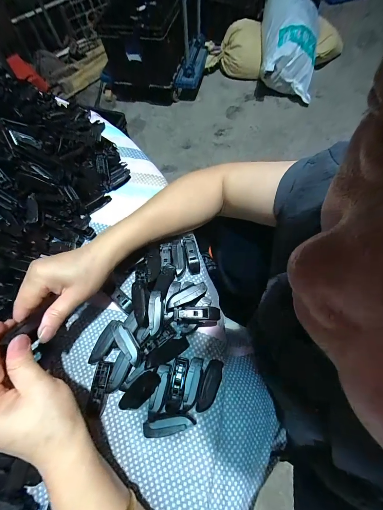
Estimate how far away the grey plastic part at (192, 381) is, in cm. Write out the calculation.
Edge pixels: (198, 358), (185, 411)
True span ≈ 6.3 cm
Span in pixels = √((198 − 185)² + (411 − 358)²) = 55 px
Focal length ≈ 230 px
Distance = focal length × true span / span in pixels = 230 × 6.3 / 55 = 26.3 cm
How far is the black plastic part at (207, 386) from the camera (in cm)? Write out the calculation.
Edge pixels: (218, 360), (200, 413)
True span ≈ 6.4 cm
Span in pixels = √((218 − 200)² + (413 − 360)²) = 56 px
Distance = focal length × true span / span in pixels = 230 × 6.4 / 56 = 26.3 cm
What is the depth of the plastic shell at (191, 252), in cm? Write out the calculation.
Edge pixels: (187, 235), (195, 274)
True span ≈ 5.6 cm
Span in pixels = √((195 − 187)² + (274 − 235)²) = 40 px
Distance = focal length × true span / span in pixels = 230 × 5.6 / 40 = 32.2 cm
